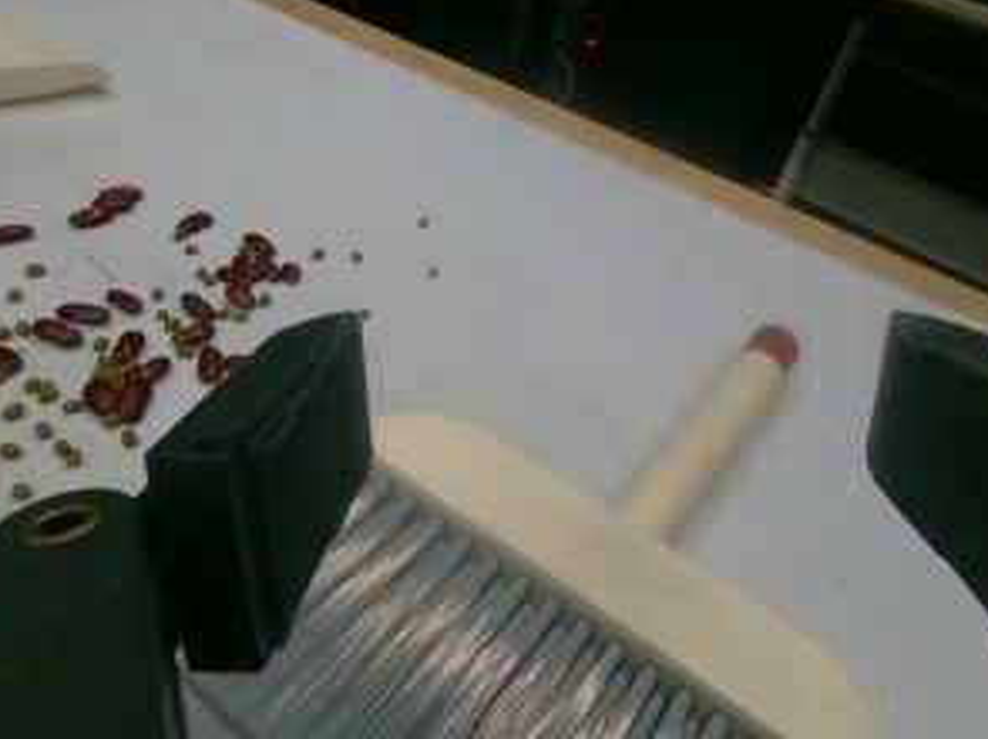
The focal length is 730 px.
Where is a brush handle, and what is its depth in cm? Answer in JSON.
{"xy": [687, 468], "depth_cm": 25.3}
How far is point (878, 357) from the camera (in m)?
0.359
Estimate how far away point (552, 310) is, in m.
0.323
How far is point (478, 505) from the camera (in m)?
0.201
